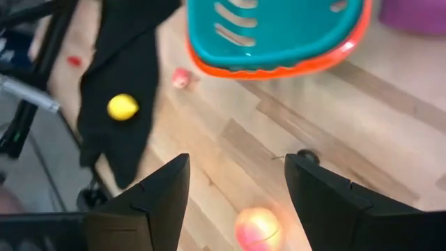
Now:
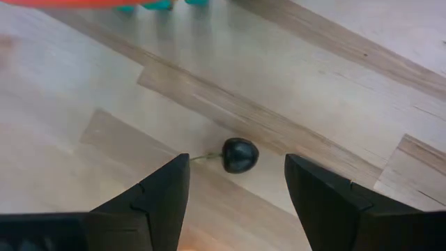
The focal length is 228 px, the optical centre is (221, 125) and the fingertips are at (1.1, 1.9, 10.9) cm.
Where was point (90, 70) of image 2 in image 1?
[232, 97]
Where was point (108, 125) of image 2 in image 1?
[236, 129]
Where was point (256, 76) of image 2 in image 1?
[328, 114]
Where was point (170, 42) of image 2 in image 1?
[277, 87]
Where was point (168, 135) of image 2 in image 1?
[268, 141]
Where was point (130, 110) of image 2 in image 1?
[249, 123]
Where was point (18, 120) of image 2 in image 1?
[193, 118]
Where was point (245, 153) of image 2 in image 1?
[311, 160]
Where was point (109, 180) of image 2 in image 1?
[232, 161]
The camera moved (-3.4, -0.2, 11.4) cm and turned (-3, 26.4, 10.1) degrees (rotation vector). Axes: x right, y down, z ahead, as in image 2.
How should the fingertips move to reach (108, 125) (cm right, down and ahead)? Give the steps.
Same point in image 1: (236, 129)
Lens distortion: small
Corrected for the turn = (236, 129) rotated by (3, -26.4, -10.1) degrees = (126, 124)
Shift in x = 126 - 108 = 18 px
Pixels from centre = 126 - 221 = -95 px
Depth = (focal length × move right - pixels from centre × move ahead) / shift = (228 × (-3.4) - (-95) × 11.4) / 18 = (-775.2 - (-1083)) / 18 = 307.8 / 18 = 17.1 cm
Right of the camera = (x - centre x) × depth / focal length = (108 - 221) × 17.1 / 228 = -8.5 cm
Down from the camera = (y - centre y) × depth / focal length = (125 - 125) × 17.1 / 228 = 0.0 cm
From the fingertips = (right, down, depth) - fingertips = (-8.5, 0.0, 17.1) - (1.1, 1.9, 10.9) = (-9.6, -1.9, 6.2) cm
Would the fingertips close on that exact spot? no
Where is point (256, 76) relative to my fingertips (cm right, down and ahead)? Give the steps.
Same point in image 1: (328, 114)
Lens distortion: small
Corrected for the turn = (328, 114) rotated by (3, -26.4, -10.1) degrees = (212, 95)
Shift in x = 212 - 256 = -44 px
Pixels from centre = 212 - 221 = -9 px
Depth = (focal length × move right - pixels from centre × move ahead) / shift = (228 × (-3.4) - (-9) × 11.4) / (-44) = (-775.2 - (-102.6)) / (-44) = -672.6 / (-44) = 15.3 cm
Right of the camera = (x - centre x) × depth / focal length = (256 - 221) × 15.3 / 228 = 2.3 cm
Down from the camera = (y - centre y) × depth / focal length = (76 - 125) × 15.3 / 228 = -3.3 cm
From the fingertips = (right, down, depth) - fingertips = (2.3, -3.3, 15.3) - (1.1, 1.9, 10.9) = (1.2, -5.2, 4.4) cm
Would the fingertips close on that exact spot? no
